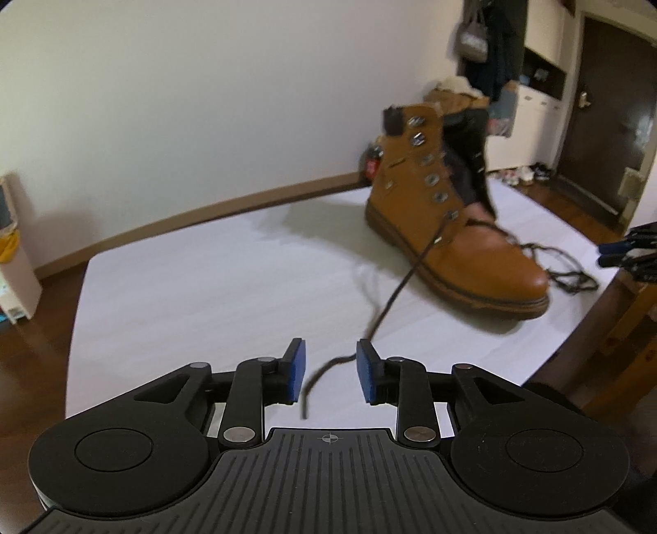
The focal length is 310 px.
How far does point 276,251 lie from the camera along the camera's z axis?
1.252 feet

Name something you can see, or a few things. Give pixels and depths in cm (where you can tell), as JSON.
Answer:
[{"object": "tan high-top boot", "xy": [460, 230], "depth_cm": 30.4}, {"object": "dark door", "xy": [612, 115]}, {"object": "white table", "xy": [214, 288], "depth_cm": 32.7}, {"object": "small white bin", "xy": [12, 263]}]

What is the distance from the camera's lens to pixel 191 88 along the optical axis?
121.3 centimetres

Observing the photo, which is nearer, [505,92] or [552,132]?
[505,92]

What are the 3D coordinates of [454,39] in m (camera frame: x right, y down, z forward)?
(0.945, -1.758, 1.685)

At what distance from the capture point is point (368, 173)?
200.3 centimetres

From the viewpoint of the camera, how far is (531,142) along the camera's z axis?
231.9cm

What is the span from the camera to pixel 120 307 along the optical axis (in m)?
0.29

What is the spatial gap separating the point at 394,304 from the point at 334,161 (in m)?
1.77

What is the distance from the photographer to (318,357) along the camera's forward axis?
26.6 cm

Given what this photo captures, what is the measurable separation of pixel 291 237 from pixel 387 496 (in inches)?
14.79

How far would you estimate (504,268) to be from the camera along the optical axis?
0.895ft

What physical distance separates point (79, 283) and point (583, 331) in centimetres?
263.1

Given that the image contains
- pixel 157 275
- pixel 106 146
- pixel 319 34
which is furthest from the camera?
pixel 319 34

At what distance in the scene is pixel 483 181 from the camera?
1.055 ft

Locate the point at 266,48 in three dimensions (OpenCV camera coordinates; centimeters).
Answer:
(-33.2, -115.7, 126.1)

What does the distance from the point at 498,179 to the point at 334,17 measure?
6.097ft

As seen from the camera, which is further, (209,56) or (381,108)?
(381,108)
